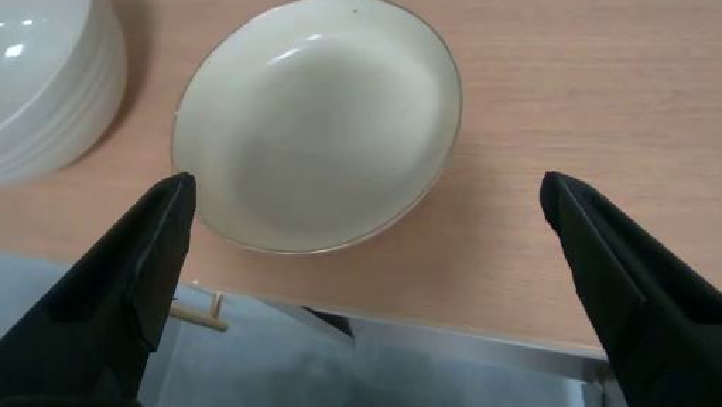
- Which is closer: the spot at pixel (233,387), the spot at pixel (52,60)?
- The spot at pixel (52,60).
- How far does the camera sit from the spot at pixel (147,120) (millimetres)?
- Approx. 274 millimeters.
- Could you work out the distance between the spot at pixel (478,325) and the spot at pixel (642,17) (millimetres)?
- Approx. 170 millimeters.
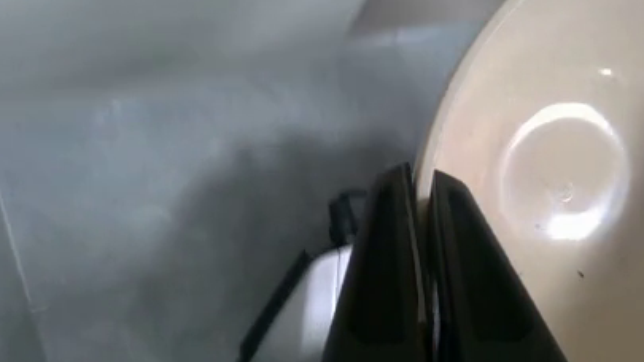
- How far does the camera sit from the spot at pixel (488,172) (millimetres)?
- Approx. 154 millimeters.
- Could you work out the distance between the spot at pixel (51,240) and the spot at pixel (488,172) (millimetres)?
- Approx. 666 millimeters.
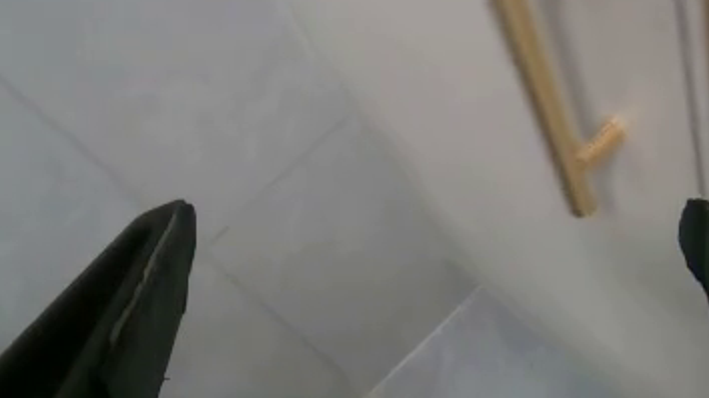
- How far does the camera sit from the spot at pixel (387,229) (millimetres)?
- Approx. 804 millimeters.
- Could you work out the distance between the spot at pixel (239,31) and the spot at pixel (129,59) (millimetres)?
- Approx. 99 millimeters.
